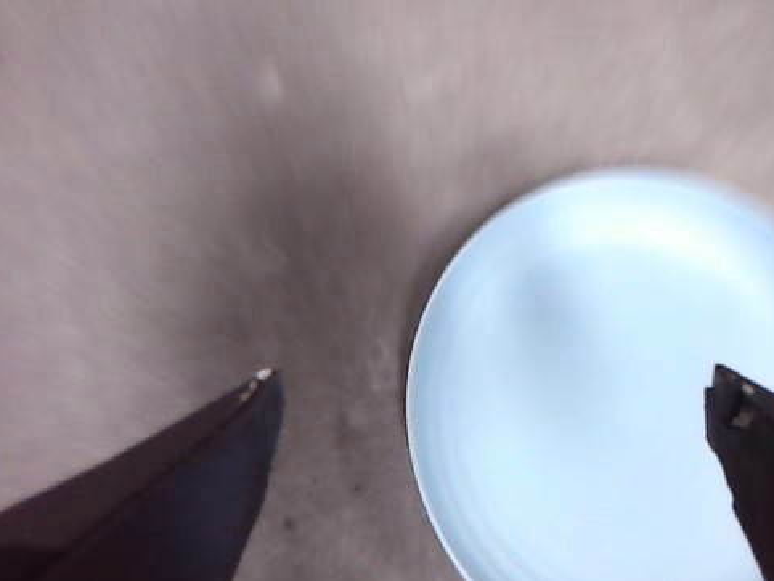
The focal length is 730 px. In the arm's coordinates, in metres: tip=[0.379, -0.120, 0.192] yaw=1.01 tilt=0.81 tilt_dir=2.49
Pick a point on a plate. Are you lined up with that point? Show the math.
Plate: at (577, 325)
Going straight down, the gripper lands at: (457, 501)
Offset right in the image ≈ 0.051 m
Offset up in the image ≈ 0.075 m
Image right, in the arm's axes = (cos(yaw), sin(yaw)) = (cos(1.01), sin(1.01)) = (0.532, 0.847)
Image up, in the arm's axes = (-sin(yaw), cos(yaw)) = (-0.847, 0.532)
Move = offset right × image right + offset up × image up = 0.051 × (0.532, 0.847) + 0.075 × (-0.847, 0.532) = (-0.036, 0.083) m
New position = tip + move = (0.379, -0.120) + (-0.036, 0.083) = (0.343, -0.037) m
Distance to move = √((-0.036)² + 0.083²) = 0.090 m
Lined up (within 0.02 m)? 0.090 ≥ 0.02, so no
